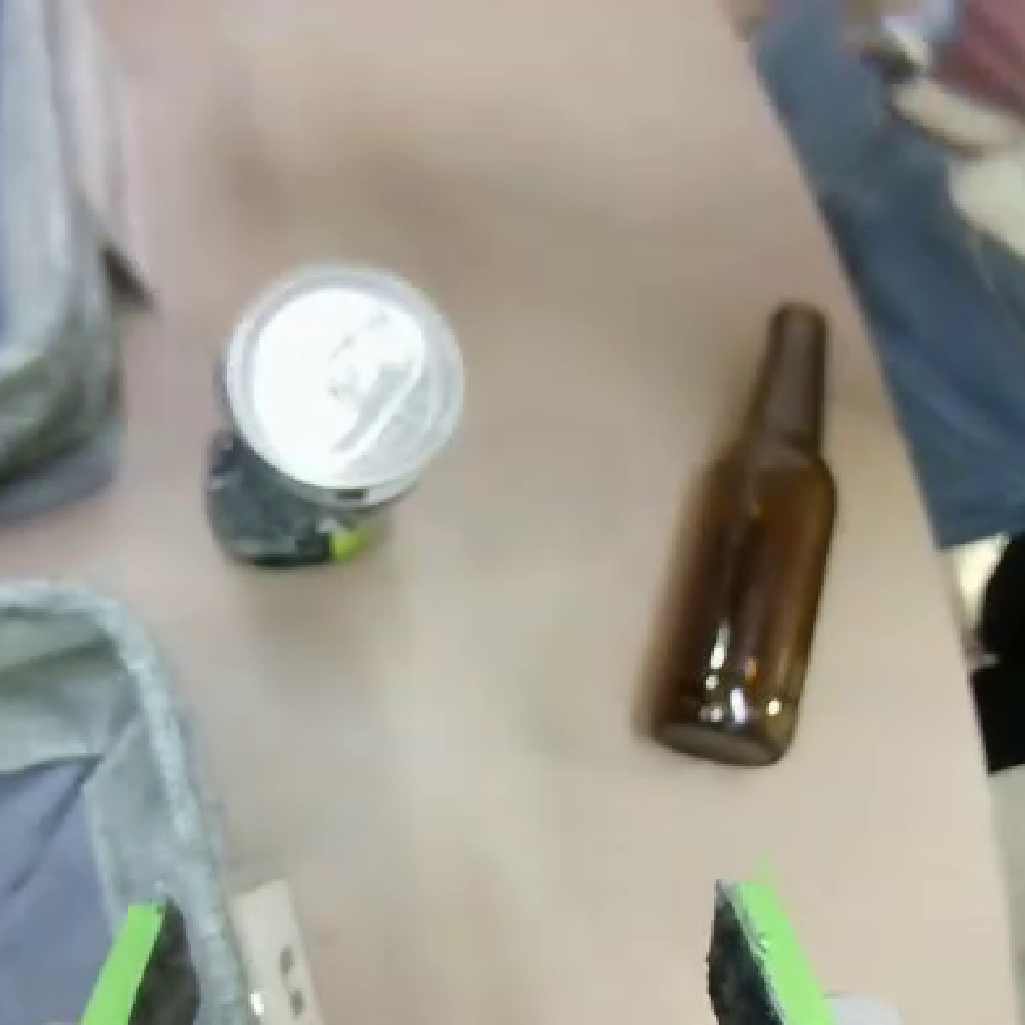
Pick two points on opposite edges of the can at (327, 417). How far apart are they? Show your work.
Actual size ≈ 5.3 cm
Edge pixels: (225, 403), (450, 435)
Size in pixels = √((450 − 225)² + (435 − 403)²) = 227 px
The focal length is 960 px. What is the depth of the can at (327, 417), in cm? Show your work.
Distance from the camera = focal length × actual size / size in pixels = 960 × 5.3 / 227 = 22.4 cm
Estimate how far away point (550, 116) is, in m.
0.402
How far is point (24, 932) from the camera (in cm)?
27.7
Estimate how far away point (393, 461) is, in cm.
21.7
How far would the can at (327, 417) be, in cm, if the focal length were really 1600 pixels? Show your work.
Distance from the camera = focal length × actual size / size in pixels = 1600 × 5.3 / 227 = 37.4 cm
